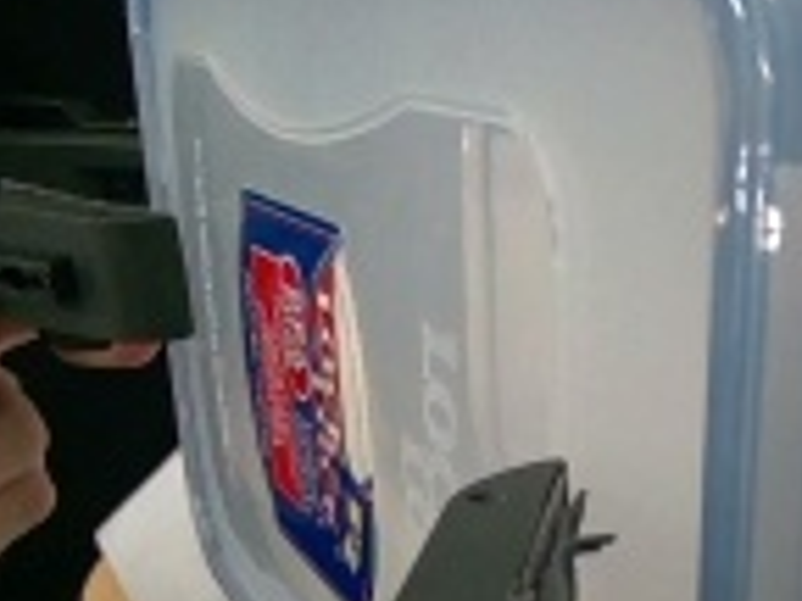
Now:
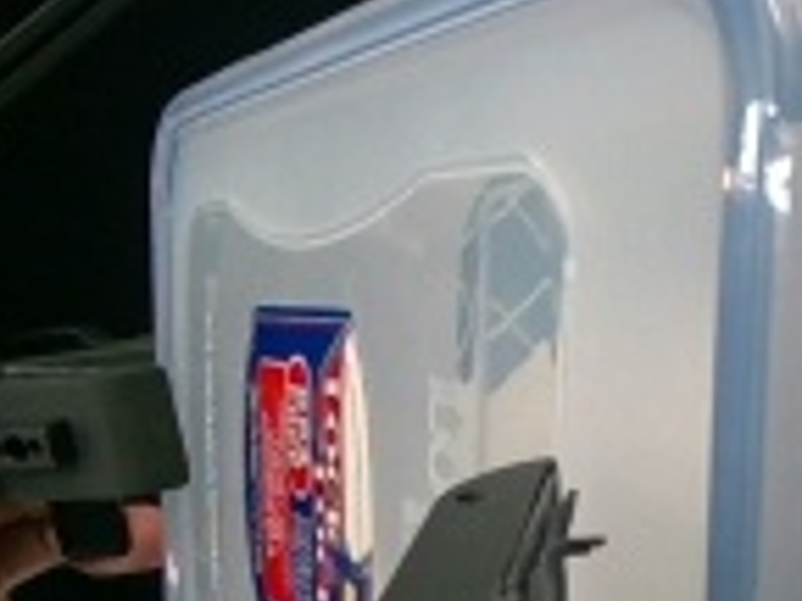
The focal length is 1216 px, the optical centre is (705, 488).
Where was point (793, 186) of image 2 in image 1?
moved
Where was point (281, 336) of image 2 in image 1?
moved
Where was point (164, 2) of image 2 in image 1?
out of view
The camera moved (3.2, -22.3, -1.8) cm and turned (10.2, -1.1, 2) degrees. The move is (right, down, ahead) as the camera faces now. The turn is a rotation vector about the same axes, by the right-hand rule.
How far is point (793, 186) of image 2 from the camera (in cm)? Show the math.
Same point in image 1: it moved, so can't triangulate
Depth ≈ 8.0 cm
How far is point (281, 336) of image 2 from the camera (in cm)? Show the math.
Same point in image 1: it moved, so can't triangulate
Depth ≈ 21.2 cm
